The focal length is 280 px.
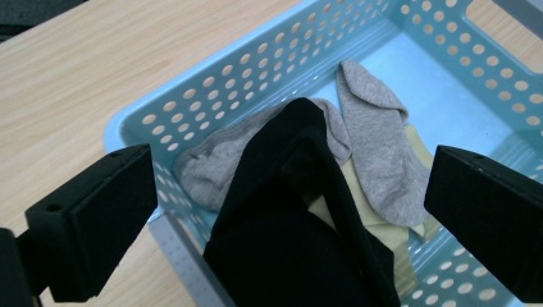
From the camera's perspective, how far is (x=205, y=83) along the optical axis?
0.185m

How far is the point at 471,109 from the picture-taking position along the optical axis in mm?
262

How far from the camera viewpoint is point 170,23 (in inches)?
11.23

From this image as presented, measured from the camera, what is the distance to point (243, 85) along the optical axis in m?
0.217

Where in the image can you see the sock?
[301, 224]

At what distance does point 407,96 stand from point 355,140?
0.077 meters

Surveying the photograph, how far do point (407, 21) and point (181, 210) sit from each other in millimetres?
275

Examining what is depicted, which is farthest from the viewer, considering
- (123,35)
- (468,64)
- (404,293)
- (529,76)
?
(123,35)

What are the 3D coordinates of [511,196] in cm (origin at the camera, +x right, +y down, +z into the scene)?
(5.6, 1.0, 6.4)

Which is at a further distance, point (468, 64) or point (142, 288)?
point (468, 64)

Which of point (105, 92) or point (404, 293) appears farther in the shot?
point (105, 92)

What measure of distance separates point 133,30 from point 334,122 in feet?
0.730

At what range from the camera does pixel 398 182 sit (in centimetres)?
21.7

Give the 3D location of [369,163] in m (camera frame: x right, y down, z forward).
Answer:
(0.080, 0.008, 0.228)

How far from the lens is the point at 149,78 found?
0.264 metres

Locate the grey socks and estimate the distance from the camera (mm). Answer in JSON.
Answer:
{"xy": [377, 146], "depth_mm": 230}

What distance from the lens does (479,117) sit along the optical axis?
0.853ft

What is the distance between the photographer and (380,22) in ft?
0.932

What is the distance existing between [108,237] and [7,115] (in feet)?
0.899
